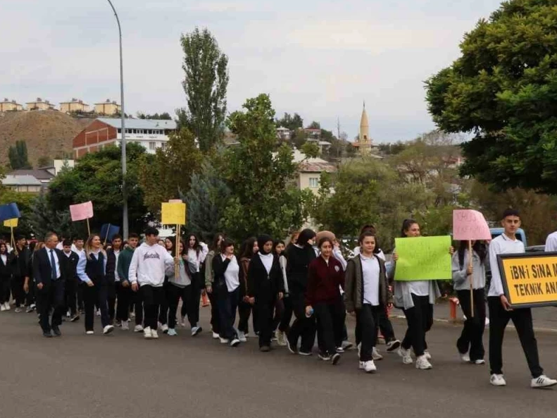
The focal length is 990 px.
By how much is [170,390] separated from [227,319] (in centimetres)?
510

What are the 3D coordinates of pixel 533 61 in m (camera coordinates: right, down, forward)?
(4.90, -2.83, 18.75)

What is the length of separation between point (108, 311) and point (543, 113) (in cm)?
874

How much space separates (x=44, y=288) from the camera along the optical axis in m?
17.1

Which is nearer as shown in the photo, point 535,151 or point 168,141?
point 535,151

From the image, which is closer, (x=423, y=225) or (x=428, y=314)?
(x=428, y=314)

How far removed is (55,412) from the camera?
9.31 m

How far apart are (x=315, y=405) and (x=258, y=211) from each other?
18.6 meters

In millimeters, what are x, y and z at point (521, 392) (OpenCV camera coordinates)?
(2465, 1866, 9937)

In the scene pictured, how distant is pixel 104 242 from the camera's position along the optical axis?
21958 millimetres

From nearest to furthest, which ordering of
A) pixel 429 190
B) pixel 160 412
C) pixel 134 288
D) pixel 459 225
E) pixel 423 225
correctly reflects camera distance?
pixel 160 412
pixel 459 225
pixel 134 288
pixel 423 225
pixel 429 190

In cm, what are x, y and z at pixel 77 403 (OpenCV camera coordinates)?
(-197, 190, 981)

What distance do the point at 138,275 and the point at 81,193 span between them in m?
36.4

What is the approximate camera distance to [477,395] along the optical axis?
983 centimetres

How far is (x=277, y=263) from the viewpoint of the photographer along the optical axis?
579 inches

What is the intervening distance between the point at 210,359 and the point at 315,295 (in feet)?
5.78

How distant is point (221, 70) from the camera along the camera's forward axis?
155ft

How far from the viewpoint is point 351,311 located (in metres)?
12.3

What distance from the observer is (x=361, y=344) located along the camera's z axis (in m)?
12.0

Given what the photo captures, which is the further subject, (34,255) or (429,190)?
(429,190)

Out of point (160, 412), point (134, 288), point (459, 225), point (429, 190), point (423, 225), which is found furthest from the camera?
point (429, 190)

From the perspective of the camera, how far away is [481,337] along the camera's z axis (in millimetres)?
12377

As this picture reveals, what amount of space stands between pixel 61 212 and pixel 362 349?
45.0m
